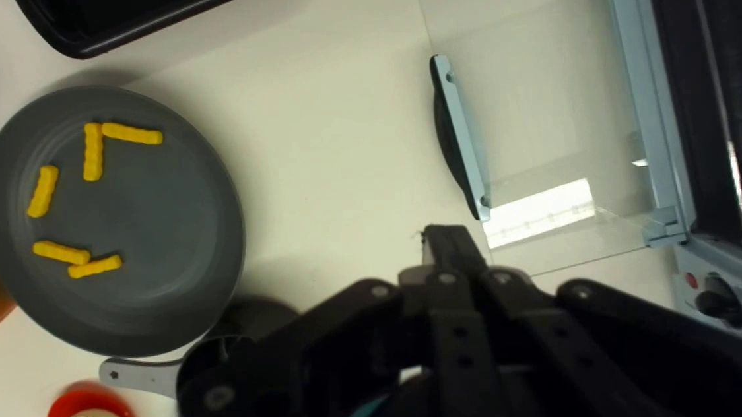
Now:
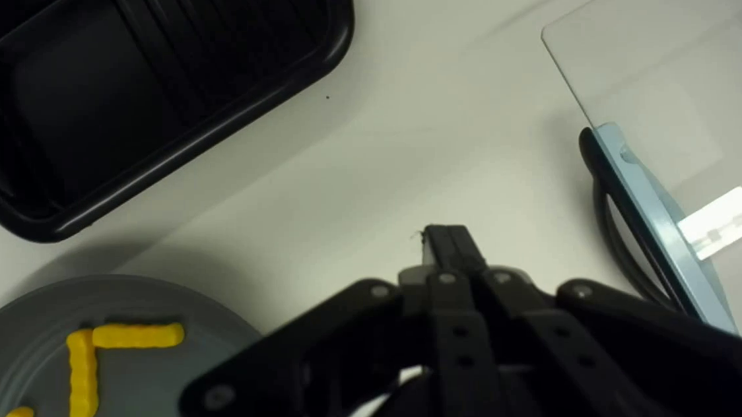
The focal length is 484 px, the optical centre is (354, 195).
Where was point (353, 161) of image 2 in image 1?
[291, 45]
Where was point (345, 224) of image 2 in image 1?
[279, 87]
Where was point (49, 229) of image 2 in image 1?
[77, 50]
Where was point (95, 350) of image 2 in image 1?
[102, 137]
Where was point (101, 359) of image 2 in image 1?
[105, 144]
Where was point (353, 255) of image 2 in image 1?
[280, 109]
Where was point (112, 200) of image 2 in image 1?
[124, 38]
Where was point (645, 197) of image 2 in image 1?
[453, 104]
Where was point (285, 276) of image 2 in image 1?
[234, 114]
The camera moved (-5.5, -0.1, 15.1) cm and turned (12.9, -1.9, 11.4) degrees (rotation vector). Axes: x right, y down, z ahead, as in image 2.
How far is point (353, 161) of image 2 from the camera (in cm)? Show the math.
In image 1: (291, 45)
Lens distortion: small
With the camera's turn undone = (291, 45) rotated by (-12.9, 1.9, -11.4) degrees = (293, 171)
Parallax in x = 293 - 353 = -60 px
Pixels from centre = 293 - 354 = -61 px
Depth = (focal length * move right - pixels from centre * move ahead) / parallax = (484 * (-5.5) - (-61) * 15.1) / (-60) = (-2662 - (-921.1)) / (-60) = -1740.9 / (-60) = 29.0 cm
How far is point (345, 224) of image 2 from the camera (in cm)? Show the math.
In image 1: (279, 87)
Lens distortion: small
With the camera's turn undone = (279, 87) rotated by (-12.9, 1.9, -11.4) degrees = (288, 212)
Parallax in x = 288 - 345 = -57 px
Pixels from centre = 288 - 354 = -66 px
Depth = (focal length * move right - pixels from centre * move ahead) / parallax = (484 * (-5.5) - (-66) * 15.1) / (-57) = (-2662 - (-996.6)) / (-57) = -1665.4 / (-57) = 29.2 cm
